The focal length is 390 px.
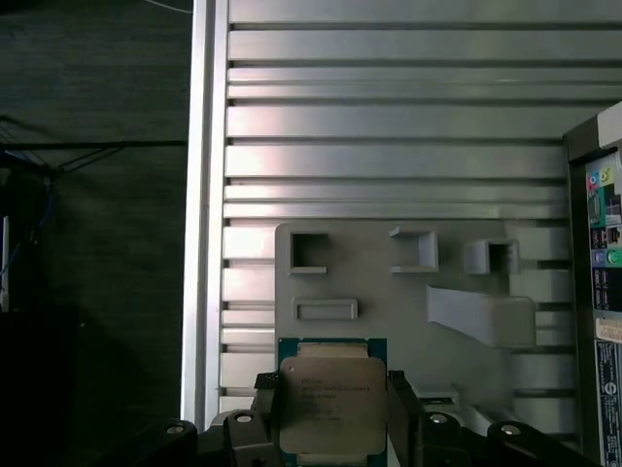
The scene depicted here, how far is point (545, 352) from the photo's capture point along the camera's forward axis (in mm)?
356

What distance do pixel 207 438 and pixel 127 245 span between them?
1.247 m

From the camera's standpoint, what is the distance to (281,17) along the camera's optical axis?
389mm

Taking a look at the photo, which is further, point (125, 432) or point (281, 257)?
point (125, 432)

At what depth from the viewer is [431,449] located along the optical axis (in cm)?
9.7

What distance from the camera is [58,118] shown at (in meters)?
1.281

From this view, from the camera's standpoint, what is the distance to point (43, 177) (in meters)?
1.118

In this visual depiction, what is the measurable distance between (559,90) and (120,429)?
1360 mm

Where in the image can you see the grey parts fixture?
(389, 293)

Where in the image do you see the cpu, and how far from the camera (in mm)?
(332, 394), 152 mm

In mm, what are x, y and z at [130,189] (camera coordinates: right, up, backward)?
(-579, 156, -1246)

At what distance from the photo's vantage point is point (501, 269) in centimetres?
33.7

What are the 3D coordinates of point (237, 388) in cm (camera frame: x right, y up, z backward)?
(-6.7, -14.2, -36.2)

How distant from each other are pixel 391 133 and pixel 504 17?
16.8 cm

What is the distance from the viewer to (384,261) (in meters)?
0.360

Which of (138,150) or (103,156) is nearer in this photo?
(103,156)

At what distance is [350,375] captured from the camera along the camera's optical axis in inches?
6.05

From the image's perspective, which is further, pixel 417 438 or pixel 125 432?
pixel 125 432

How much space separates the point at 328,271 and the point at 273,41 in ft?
0.779
